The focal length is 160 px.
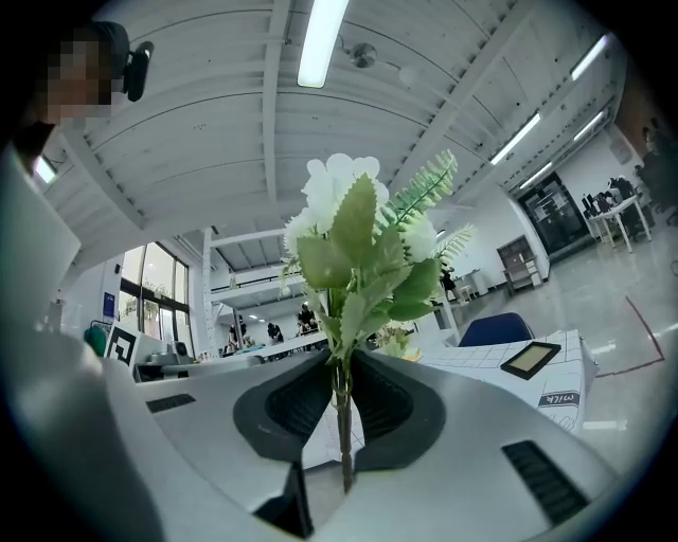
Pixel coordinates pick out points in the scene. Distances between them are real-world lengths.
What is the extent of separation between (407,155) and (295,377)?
2.806m

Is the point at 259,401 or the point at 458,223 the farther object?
the point at 458,223

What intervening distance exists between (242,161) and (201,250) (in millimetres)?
5240

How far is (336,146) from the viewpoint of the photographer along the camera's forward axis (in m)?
1.634

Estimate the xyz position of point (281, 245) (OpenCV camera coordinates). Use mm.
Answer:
(-571, -256, 1446)

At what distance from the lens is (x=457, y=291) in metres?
4.096

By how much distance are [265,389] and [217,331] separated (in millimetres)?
7736

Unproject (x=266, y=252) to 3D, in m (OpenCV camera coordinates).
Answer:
(-0.737, -0.193, 1.474)

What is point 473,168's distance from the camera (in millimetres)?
2411

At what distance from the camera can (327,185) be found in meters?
0.102

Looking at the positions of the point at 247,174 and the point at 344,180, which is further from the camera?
the point at 247,174

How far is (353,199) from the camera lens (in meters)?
0.089

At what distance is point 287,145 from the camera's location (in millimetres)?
1441

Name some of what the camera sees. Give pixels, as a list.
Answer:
- stems [341,428]

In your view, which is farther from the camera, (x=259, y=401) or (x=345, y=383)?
(x=345, y=383)

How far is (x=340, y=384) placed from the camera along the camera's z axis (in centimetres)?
9.4

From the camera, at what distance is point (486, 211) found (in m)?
3.249

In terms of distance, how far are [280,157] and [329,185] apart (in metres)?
2.038
